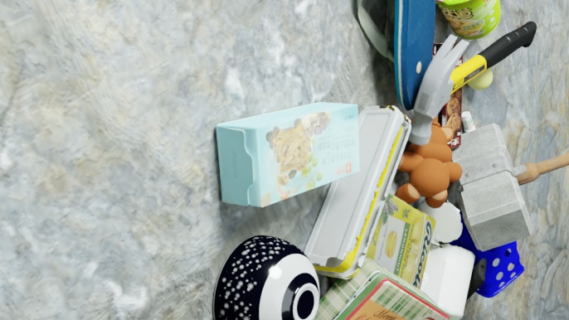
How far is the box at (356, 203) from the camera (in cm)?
85.7
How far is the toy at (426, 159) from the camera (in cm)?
100.1
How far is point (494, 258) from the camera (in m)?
1.12
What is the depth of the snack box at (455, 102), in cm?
104.4
